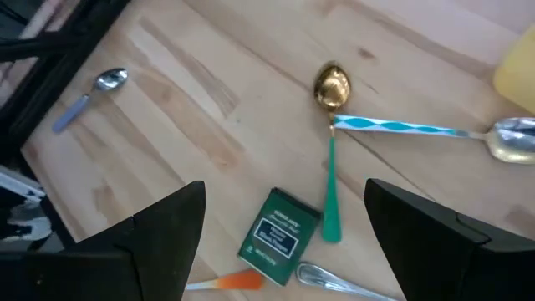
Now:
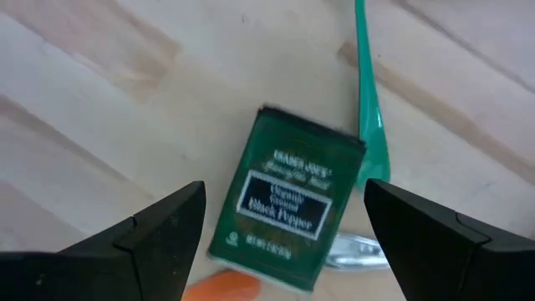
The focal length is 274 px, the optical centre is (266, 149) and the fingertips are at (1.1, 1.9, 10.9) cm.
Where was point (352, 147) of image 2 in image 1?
[311, 215]
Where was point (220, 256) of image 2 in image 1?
[243, 257]
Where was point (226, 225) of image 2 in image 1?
[247, 241]
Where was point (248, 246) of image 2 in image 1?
[256, 254]
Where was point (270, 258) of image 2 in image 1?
[265, 263]
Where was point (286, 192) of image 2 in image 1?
[278, 231]
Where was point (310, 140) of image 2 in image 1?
[292, 207]
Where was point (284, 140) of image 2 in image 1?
[280, 206]
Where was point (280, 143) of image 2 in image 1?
[278, 207]
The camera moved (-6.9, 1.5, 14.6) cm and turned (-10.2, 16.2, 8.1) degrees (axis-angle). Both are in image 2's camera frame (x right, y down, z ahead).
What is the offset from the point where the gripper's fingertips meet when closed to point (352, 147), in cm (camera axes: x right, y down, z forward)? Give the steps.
Match in image 1: (311, 215)
Lens distortion: small
With the camera's turn undone = (311, 215) rotated by (10.2, -16.2, -8.1) degrees = (238, 163)
Shift in x = 238 - 352 = -114 px
Pixels from centre = 238 - 266 = -28 px
Depth = (focal length · move right - pixels from centre · move ahead) / shift = (274 · (-6.9) - (-28) · 14.6) / (-114) = (-1890.6 - (-408.8)) / (-114) = -1481.8 / (-114) = 13.0 cm
Right of the camera = (x - centre x) · depth / focal length = (352 - 266) · 13.0 / 274 = 4.1 cm
Down from the camera = (y - centre y) · depth / focal length = (147 - 149) · 13.0 / 274 = -0.1 cm
Offset = (right, down, depth) - fingertips = (4.1, -0.1, 13.0) - (1.1, 1.9, 10.9) = (3.0, -2.0, 2.1) cm
Would closing now pinch that exact spot? no
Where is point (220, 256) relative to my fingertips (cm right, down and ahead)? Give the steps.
Match in image 1: (243, 257)
Lens distortion: small
With the camera's turn undone = (243, 257) rotated by (10.2, -16.2, -8.1) degrees = (177, 216)
Shift in x = 177 - 220 = -43 px
Pixels from centre = 177 - 266 = -89 px
Depth = (focal length · move right - pixels from centre · move ahead) / shift = (274 · (-6.9) - (-89) · 14.6) / (-43) = (-1890.6 - (-1299.4)) / (-43) = -591.2 / (-43) = 13.7 cm
Right of the camera = (x - centre x) · depth / focal length = (220 - 266) · 13.7 / 274 = -2.3 cm
Down from the camera = (y - centre y) · depth / focal length = (256 - 149) · 13.7 / 274 = 5.3 cm
Offset = (right, down, depth) - fingertips = (-2.3, 5.3, 13.7) - (1.1, 1.9, 10.9) = (-3.4, 3.4, 2.8) cm
Would closing now pinch that exact spot? no
